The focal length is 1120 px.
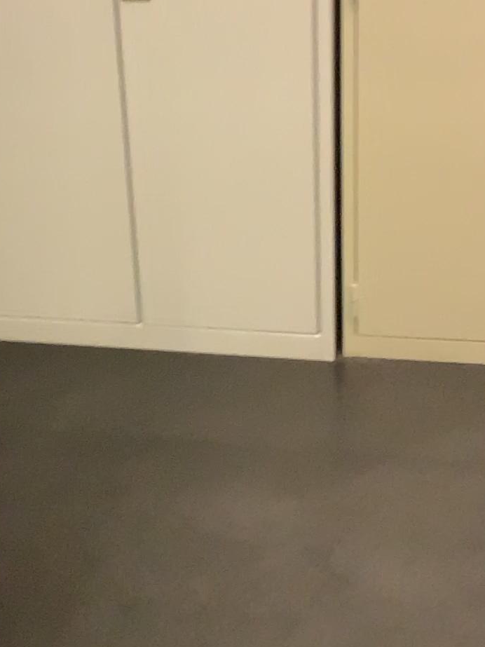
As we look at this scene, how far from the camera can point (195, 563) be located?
2.21 meters

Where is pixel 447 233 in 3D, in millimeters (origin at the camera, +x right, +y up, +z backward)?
(487, 217, -2710)

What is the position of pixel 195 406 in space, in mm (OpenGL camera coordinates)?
(-113, -194, -2710)

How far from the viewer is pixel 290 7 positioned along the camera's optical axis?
249 centimetres

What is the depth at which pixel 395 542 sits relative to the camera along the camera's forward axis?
225 centimetres

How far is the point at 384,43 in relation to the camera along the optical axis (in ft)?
8.25

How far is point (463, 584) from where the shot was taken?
2.14m

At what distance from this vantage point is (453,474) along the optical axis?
2.44 m

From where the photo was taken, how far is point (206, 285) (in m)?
2.84

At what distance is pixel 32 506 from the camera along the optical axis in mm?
2365

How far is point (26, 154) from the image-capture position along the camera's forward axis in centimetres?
276

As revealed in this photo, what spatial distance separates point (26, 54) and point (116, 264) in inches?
22.8

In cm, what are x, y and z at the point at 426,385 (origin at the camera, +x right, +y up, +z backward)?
(44, -14, -276)
